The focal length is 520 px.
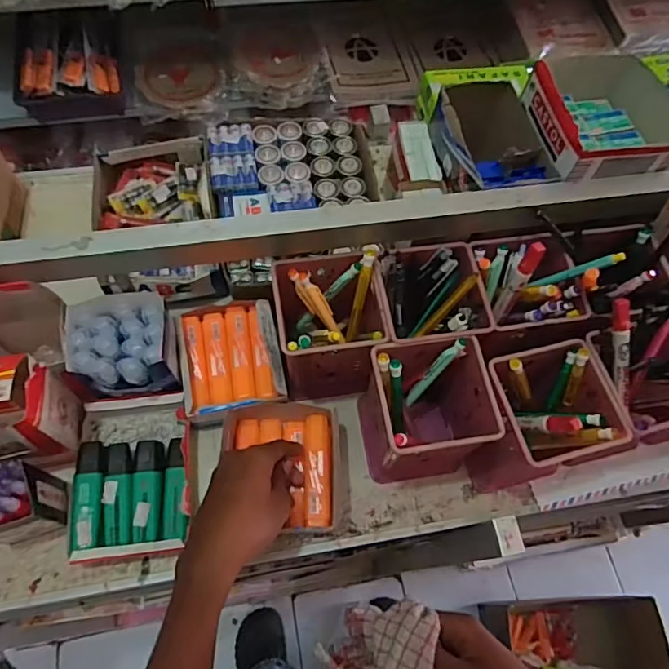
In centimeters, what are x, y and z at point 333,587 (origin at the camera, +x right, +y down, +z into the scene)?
(-0.3, 65.3, 134.8)

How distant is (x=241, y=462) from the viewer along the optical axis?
443 mm

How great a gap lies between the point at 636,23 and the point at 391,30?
0.663 m

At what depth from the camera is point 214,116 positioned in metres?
1.405

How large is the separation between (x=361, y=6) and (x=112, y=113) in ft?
2.456

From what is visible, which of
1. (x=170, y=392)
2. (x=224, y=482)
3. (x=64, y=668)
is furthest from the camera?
(x=64, y=668)

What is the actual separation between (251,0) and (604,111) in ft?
3.033

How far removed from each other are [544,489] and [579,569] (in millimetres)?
1082

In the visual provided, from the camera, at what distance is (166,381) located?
1.788 ft

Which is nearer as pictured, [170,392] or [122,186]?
[170,392]

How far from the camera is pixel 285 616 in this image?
4.331 ft

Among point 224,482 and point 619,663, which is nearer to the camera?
point 224,482

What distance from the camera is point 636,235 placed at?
520 mm

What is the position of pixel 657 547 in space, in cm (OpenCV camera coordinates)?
(88.4, 58.2, 143.2)

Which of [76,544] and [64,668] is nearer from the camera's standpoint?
[76,544]

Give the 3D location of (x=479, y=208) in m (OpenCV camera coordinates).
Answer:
(0.137, -0.119, 0.494)

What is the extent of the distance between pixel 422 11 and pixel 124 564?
1.591 m

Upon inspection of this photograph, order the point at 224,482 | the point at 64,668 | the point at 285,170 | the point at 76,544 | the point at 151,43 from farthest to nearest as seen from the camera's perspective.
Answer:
the point at 151,43 → the point at 64,668 → the point at 285,170 → the point at 76,544 → the point at 224,482

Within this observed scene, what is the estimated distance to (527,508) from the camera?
546 mm

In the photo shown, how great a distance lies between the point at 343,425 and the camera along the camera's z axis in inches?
22.37

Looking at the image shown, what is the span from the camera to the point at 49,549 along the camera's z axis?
1.661 ft

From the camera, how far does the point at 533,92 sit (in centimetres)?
52.8

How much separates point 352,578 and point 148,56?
1477 mm
